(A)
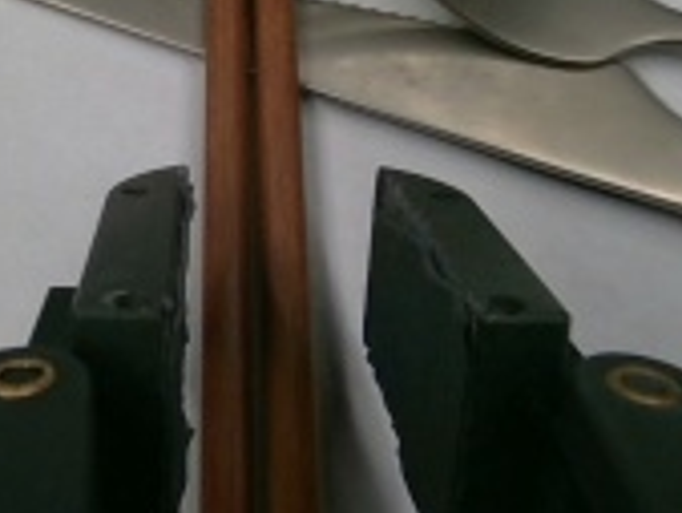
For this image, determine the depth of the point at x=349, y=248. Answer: Estimated at 124 mm.
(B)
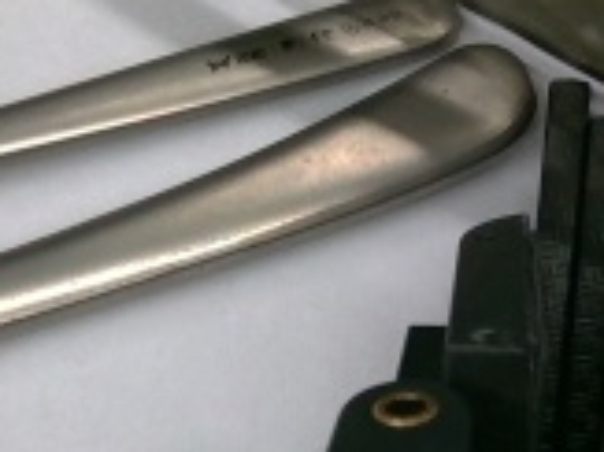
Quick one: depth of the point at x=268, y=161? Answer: Estimated at 118 mm.
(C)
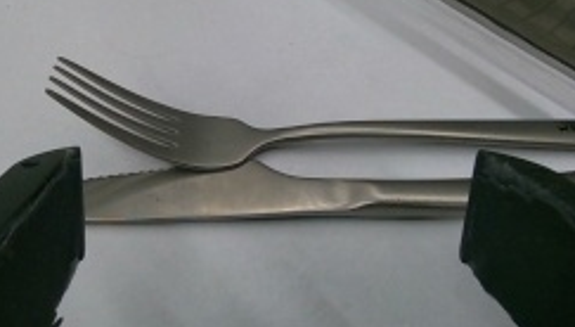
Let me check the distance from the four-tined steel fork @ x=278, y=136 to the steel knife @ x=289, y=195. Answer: About 21 mm, straight-line.
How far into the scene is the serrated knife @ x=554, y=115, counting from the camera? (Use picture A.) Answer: About 132 mm from the camera.
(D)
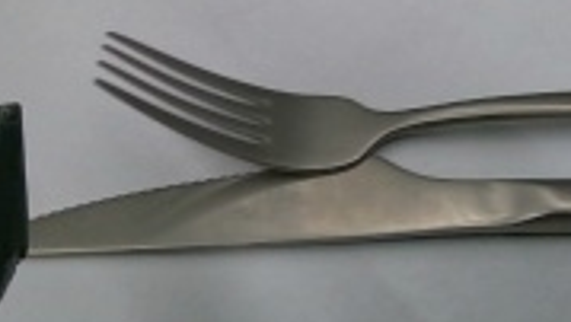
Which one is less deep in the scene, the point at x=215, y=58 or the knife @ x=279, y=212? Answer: The knife @ x=279, y=212, I think.
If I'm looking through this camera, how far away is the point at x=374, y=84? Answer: The camera is 168 mm from the point at x=374, y=84.
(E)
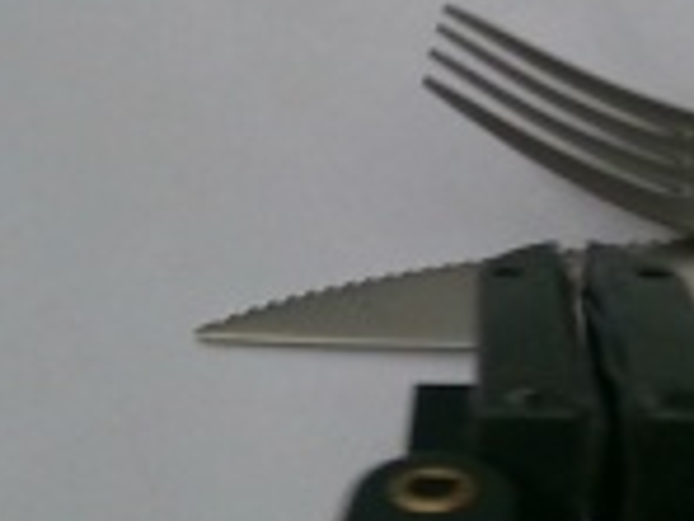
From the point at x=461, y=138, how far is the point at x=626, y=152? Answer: I'd say 26 mm.
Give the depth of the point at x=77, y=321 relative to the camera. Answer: 165 mm.
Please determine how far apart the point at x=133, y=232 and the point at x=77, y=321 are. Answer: Roughly 17 mm.
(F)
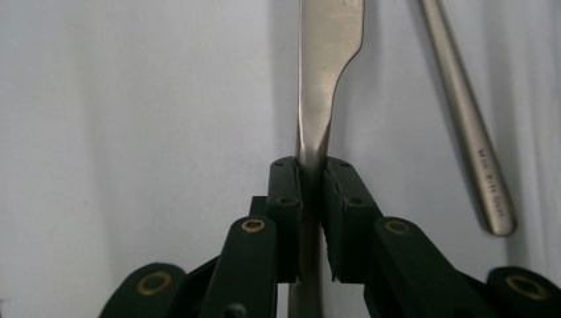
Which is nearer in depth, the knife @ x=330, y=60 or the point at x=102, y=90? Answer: The closer one is the knife @ x=330, y=60.
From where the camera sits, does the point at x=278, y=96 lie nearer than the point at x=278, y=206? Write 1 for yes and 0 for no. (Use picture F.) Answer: 0
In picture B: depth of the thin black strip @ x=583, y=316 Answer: Maybe 87 mm.
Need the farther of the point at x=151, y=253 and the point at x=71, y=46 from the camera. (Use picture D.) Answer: The point at x=71, y=46, it's more distant.
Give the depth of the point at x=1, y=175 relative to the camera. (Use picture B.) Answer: I'd say 131 mm.
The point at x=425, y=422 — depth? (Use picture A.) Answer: Maybe 83 mm.
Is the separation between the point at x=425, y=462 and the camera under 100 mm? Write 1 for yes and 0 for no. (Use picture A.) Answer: 1
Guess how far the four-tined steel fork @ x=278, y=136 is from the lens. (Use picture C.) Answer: Close to 161 mm.
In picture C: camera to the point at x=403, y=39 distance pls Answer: Looks like 196 mm.
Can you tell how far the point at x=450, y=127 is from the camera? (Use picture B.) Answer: Roughly 114 mm from the viewpoint.
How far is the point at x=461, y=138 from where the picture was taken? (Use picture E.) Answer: Its depth is about 161 mm.
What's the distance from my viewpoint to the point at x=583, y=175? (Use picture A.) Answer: That's 130 mm.
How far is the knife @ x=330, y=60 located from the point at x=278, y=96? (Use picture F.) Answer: approx 36 mm
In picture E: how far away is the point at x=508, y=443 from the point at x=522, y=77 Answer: approx 102 mm
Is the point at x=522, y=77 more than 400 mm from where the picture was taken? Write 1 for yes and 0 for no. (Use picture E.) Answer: 0
